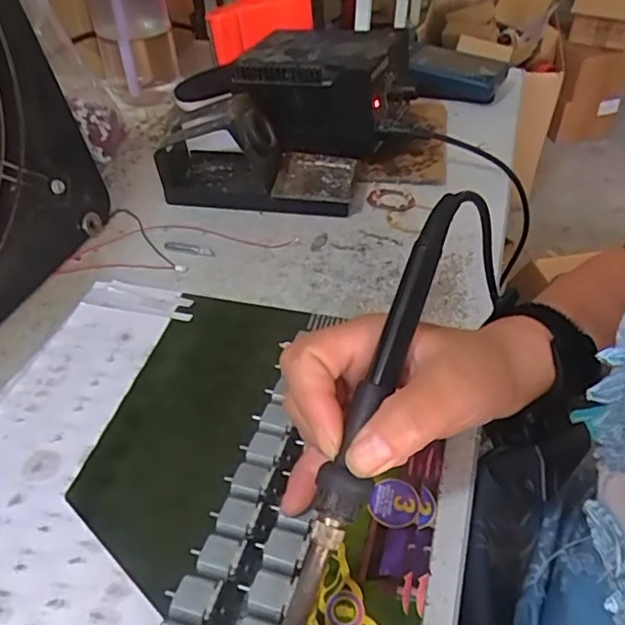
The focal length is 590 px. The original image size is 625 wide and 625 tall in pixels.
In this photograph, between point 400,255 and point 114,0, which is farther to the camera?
point 114,0

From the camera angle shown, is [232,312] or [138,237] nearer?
[232,312]

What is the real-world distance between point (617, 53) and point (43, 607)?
7.366 ft

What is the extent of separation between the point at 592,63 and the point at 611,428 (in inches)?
80.31

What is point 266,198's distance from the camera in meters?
0.479

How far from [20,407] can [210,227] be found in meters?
0.208

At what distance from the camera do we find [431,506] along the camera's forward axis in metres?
0.294

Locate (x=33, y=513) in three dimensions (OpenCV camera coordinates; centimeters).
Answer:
(-14.0, 10.1, 29.3)

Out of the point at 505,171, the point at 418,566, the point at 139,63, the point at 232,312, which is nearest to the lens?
the point at 418,566

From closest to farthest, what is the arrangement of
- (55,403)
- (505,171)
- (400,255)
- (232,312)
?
(55,403), (232,312), (400,255), (505,171)

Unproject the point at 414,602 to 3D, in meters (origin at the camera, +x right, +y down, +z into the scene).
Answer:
(0.046, 0.129, 0.260)

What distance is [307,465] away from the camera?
0.917ft

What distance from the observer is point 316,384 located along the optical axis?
0.784ft

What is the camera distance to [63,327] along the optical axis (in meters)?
0.392

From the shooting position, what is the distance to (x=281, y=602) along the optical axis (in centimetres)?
24.6

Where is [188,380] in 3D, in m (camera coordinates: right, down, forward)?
(-0.075, 0.042, 0.356)

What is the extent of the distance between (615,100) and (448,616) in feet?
7.298

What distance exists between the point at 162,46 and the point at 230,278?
1.245 ft

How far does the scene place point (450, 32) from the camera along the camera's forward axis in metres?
1.706

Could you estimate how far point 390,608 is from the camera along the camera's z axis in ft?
0.848

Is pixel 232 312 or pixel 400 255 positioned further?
pixel 400 255

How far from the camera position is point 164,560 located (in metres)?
0.272
